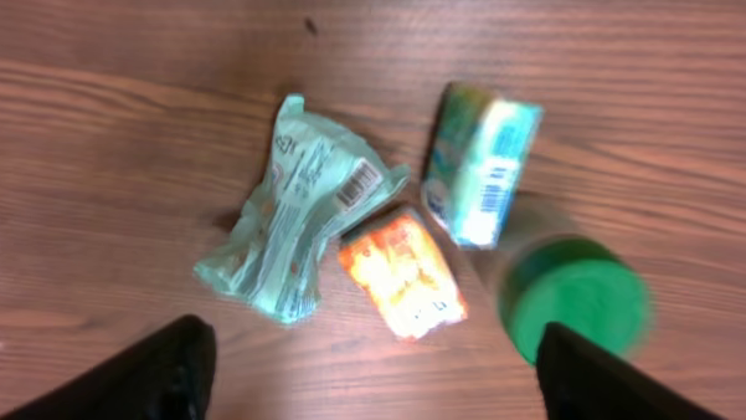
Q1. gripper needs to line up with the pale green plastic packet seen at (328, 183) — move left or right?
A1. left

Q2. right or left: the orange packet seen at (391, 259) position relative to gripper in the photo?
A2. right

Q3. Please determine whether the black barcode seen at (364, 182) is within 2 inches of the gripper's fingertips in straight-line distance. (Y/N)
A3. N

Q4. When the black barcode is moved to the orange packet seen at (391, 259), is the motion up or down in the image?
A4. down

Q5. On screen, must the pale green plastic packet seen at (328, 183) move down or up to reach the orange packet seen at (391, 259)?
A5. down

